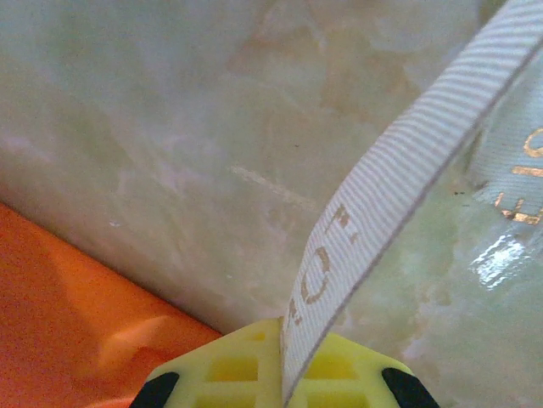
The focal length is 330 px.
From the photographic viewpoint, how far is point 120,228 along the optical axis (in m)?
0.145

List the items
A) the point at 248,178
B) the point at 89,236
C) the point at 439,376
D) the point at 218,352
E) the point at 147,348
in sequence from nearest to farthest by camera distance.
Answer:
the point at 218,352
the point at 248,178
the point at 439,376
the point at 147,348
the point at 89,236

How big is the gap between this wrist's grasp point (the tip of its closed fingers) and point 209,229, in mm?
45

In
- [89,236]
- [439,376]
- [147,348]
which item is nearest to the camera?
[439,376]

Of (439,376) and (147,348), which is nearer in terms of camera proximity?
(439,376)

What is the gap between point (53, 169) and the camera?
138mm

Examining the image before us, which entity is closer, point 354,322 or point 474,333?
point 474,333

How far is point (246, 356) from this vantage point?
2.81 inches

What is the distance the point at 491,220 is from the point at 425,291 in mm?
31

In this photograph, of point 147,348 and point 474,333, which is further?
point 147,348

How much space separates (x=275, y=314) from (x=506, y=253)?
8.6cm

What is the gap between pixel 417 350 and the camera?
0.370 ft

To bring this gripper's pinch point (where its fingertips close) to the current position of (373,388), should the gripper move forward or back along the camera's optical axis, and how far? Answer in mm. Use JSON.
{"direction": "back", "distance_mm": 35}

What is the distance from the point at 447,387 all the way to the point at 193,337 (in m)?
0.107

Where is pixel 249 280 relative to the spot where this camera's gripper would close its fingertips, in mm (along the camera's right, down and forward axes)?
(-11, -7, 36)

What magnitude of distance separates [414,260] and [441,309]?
0.021 m

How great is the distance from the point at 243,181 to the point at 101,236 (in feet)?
0.314

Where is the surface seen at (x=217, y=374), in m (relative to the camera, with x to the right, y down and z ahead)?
(-0.012, 0.037, 0.071)

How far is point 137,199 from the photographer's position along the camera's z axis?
12.5 cm

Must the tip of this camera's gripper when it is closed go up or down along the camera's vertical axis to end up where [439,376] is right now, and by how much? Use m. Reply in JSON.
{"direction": "down", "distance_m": 0.025}

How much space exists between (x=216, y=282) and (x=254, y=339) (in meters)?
0.064

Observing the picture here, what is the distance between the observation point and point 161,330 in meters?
0.149

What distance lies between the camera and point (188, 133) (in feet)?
0.313

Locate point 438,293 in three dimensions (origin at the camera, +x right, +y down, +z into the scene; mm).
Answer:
(47, 25, 94)

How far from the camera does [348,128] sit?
0.075m

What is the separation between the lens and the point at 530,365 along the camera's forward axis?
0.096 metres

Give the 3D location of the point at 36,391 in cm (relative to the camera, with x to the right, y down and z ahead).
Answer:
(-8.4, 6.6, 11.6)
